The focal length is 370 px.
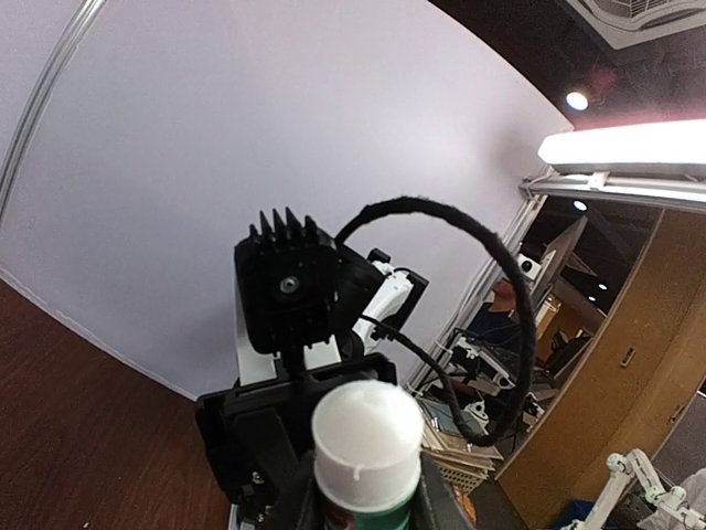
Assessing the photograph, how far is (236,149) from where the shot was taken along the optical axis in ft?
2.062

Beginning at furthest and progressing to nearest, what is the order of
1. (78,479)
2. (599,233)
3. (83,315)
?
(599,233), (83,315), (78,479)

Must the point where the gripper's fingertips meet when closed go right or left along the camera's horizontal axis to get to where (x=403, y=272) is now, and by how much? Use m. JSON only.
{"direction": "right", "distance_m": 0.054}

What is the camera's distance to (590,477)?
1898 millimetres

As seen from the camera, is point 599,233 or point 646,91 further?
point 599,233

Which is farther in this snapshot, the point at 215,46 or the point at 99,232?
the point at 99,232

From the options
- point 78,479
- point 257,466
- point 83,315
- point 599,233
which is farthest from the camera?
point 599,233

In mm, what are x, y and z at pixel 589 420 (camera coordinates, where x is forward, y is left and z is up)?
(2133, -1583, -1002)

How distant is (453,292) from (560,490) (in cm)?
226.6

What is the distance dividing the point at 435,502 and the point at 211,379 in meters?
0.749

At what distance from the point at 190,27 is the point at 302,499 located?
0.785m

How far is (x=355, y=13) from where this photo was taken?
1.960 feet

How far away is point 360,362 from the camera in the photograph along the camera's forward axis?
0.609 ft

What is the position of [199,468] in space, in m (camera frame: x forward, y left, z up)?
(0.510, 0.266, -0.312)

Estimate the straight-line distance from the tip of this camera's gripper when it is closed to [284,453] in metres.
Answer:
0.049

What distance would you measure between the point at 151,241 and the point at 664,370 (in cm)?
270.6

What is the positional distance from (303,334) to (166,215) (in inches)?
23.99

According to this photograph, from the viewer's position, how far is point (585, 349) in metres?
2.462

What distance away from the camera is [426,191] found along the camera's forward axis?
27.62 inches

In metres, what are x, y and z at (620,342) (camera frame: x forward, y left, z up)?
(2.199, -1.848, -0.476)

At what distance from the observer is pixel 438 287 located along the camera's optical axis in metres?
0.749

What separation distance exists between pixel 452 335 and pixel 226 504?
1.746 ft

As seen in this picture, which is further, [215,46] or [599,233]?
[599,233]

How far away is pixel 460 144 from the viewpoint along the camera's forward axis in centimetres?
68.9

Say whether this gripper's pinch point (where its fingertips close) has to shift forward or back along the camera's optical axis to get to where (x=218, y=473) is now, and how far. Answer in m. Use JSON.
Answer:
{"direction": "forward", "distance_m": 0.065}

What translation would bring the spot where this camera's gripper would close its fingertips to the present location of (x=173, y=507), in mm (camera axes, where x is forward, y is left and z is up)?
(315, 267, -272)

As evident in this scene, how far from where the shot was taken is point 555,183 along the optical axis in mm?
619
